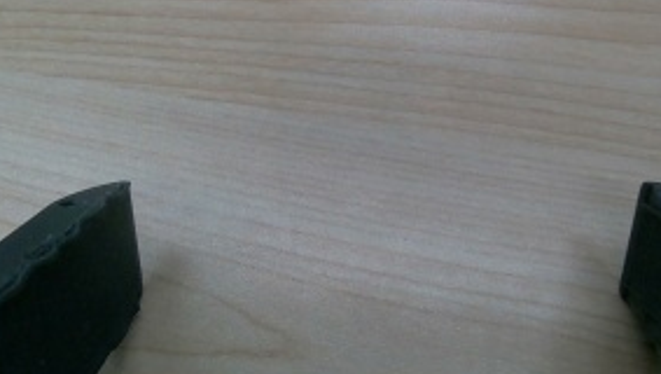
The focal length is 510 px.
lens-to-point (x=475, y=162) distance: 111 mm.
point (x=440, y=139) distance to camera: 114 mm.
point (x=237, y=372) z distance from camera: 94 mm.
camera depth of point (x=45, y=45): 126 mm.
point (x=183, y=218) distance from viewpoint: 107 mm.
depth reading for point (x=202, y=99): 119 mm.
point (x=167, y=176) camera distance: 111 mm.
